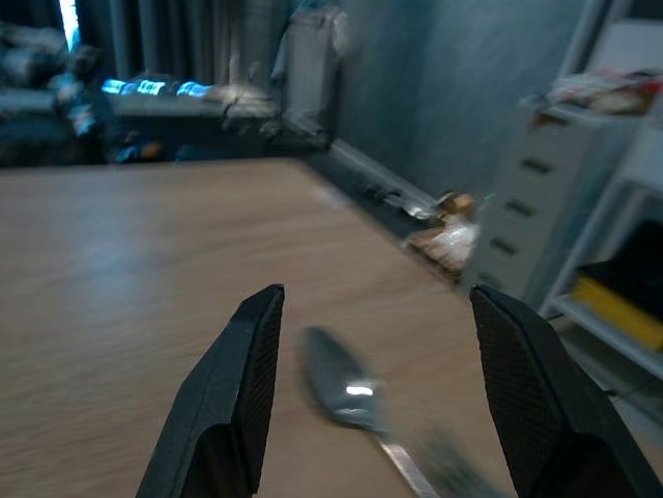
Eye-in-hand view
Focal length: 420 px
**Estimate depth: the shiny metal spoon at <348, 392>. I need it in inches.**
Roughly 9.4 inches

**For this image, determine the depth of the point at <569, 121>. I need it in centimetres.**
Roughly 114.3 centimetres

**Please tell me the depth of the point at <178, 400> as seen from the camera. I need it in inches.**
Roughly 2.8 inches

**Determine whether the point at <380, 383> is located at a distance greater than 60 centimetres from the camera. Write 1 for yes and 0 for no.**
0

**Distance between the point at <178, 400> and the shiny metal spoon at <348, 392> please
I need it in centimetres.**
Roughly 18.1 centimetres

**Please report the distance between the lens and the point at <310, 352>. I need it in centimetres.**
Roughly 26.4 centimetres

